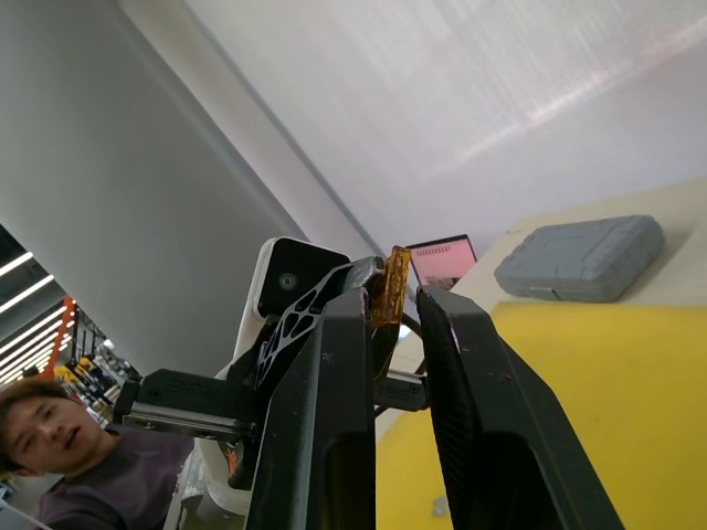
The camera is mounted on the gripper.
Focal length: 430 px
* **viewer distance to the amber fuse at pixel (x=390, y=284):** 4.2 inches.
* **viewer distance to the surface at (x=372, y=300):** 4.3 inches.
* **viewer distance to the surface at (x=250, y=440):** 5.4 inches.
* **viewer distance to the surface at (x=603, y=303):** 20.3 inches.
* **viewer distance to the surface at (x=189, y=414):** 5.3 inches.
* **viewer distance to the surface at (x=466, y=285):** 31.9 inches.
